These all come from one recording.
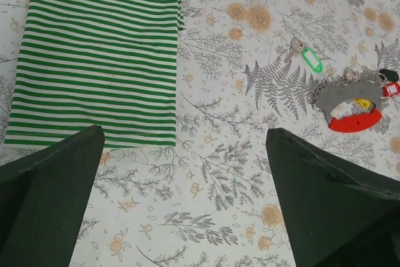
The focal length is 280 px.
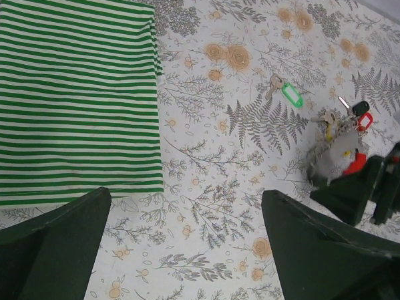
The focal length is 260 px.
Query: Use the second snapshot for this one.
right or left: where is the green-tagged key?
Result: right
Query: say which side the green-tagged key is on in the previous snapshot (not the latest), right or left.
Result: right
